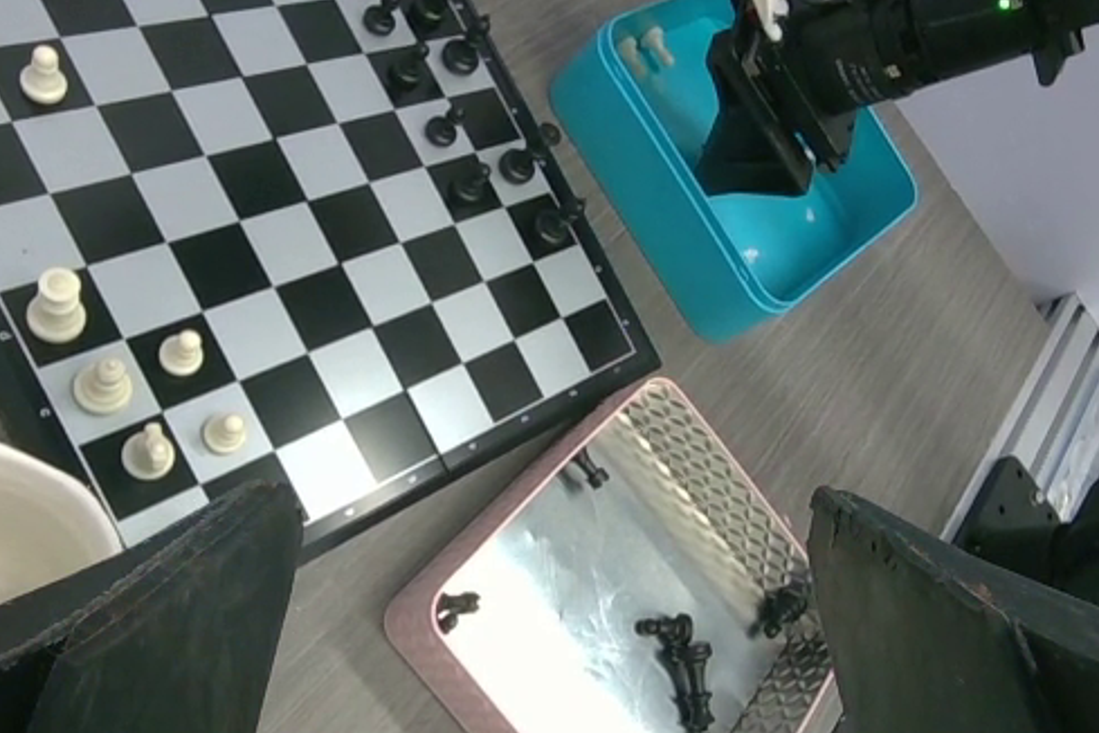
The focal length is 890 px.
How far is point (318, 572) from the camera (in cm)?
36.7
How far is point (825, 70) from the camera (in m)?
0.431
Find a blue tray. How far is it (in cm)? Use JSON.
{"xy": [736, 259], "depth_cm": 47.0}
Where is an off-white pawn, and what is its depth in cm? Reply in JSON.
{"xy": [147, 455], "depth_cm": 31.9}
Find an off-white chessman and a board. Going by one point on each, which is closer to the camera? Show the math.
Off-white chessman: pixel (41, 79), depth ≈ 33.9 cm
Board: pixel (237, 181), depth ≈ 37.7 cm
Comparison: 33.9 < 37.7
Closer: off-white chessman
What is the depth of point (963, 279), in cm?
67.8
